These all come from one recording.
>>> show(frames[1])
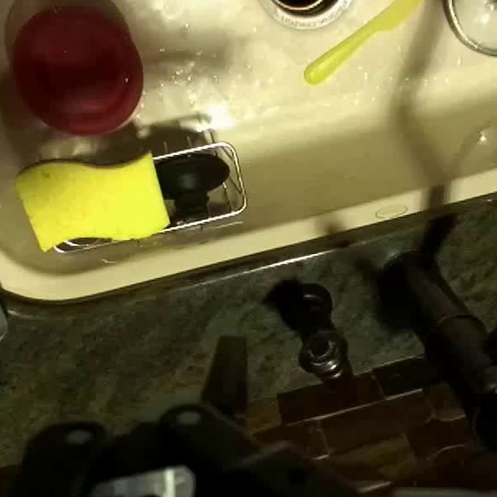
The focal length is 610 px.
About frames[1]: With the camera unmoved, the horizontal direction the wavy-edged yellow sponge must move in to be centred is right.
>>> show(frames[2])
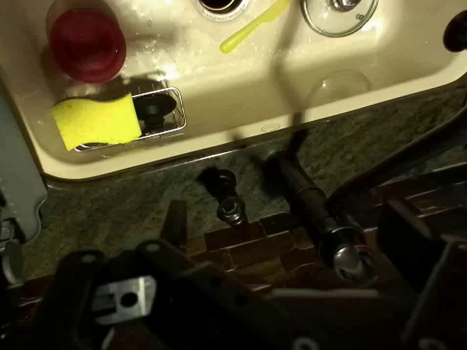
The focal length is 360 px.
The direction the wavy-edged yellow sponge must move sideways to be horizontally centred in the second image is right.
